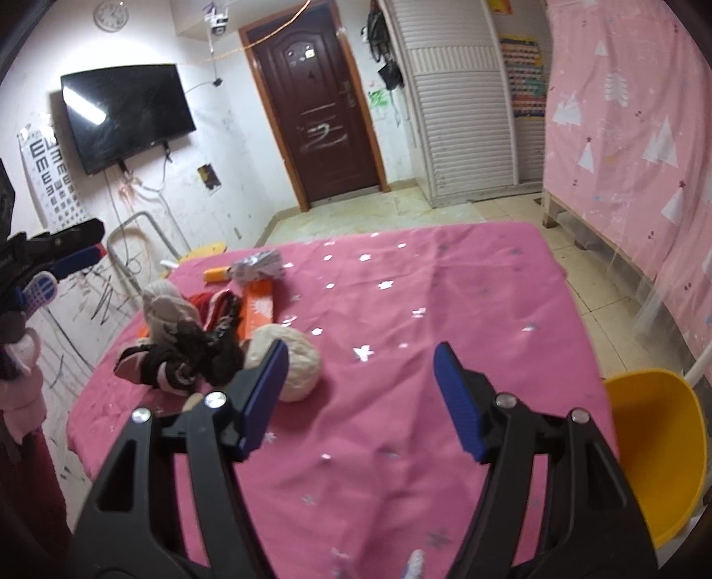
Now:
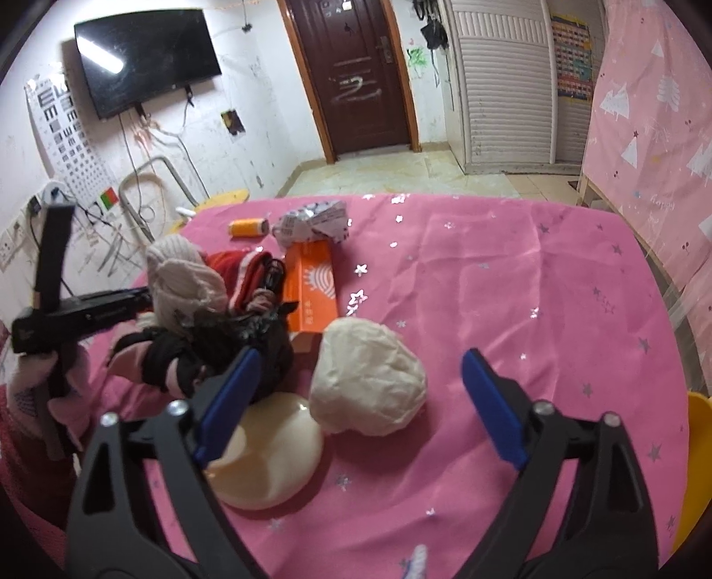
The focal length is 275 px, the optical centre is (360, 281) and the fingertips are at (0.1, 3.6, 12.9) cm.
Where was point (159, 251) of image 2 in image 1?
[152, 290]
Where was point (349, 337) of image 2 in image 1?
[266, 333]
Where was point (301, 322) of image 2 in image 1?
[246, 333]
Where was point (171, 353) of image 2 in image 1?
[161, 359]
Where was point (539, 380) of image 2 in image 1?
[414, 362]
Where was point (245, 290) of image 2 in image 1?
[214, 319]
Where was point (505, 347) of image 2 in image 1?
[389, 340]
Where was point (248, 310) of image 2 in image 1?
[216, 332]
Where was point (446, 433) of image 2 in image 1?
[340, 400]
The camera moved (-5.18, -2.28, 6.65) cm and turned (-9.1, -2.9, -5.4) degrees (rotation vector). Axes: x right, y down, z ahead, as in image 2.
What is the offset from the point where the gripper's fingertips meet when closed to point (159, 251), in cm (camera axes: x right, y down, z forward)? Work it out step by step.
In image 1: (152, 290)
Lens distortion: too large to triangulate
Depth by eye ~ 15.4 cm
Right of the camera ~ -14.1 cm
Down from the camera ~ -2.1 cm
Offset = (right, down, depth) - fingertips = (-14.1, -2.1, 15.4) - (0.1, 3.6, 12.9) = (-14.2, -5.7, 2.5) cm
Between the fingers? no
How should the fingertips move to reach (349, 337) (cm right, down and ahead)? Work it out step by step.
In image 1: (266, 333)
Lens distortion: too large to triangulate
Depth by eye ~ 11.8 cm
Right of the camera = (x - centre x) * depth / focal length = (349 - 360) * 11.8 / 275 = -0.5 cm
Down from the camera = (y - centre y) * depth / focal length = (337 - 281) * 11.8 / 275 = 2.4 cm
Offset = (right, down, depth) - fingertips = (-0.5, 2.4, 11.8) - (0.1, 3.6, 12.9) = (-0.6, -1.2, -1.1) cm
Between the fingers? maybe
